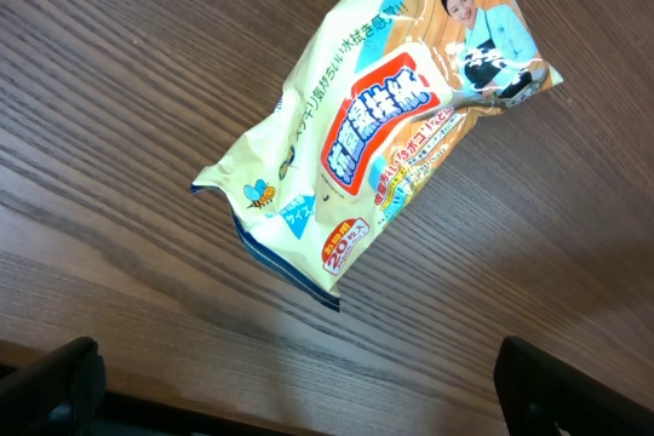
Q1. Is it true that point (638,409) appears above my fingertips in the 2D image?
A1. No.

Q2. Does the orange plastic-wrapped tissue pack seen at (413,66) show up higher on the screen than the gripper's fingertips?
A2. Yes.

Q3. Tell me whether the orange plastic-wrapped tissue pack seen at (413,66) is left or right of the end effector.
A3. Right.

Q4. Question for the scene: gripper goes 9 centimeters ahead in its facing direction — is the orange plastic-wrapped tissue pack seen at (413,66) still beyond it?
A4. yes

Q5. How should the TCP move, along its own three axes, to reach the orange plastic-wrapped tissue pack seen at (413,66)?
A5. Right by 6.0 centimeters / up by 5.4 centimeters / forward by 15.0 centimeters.

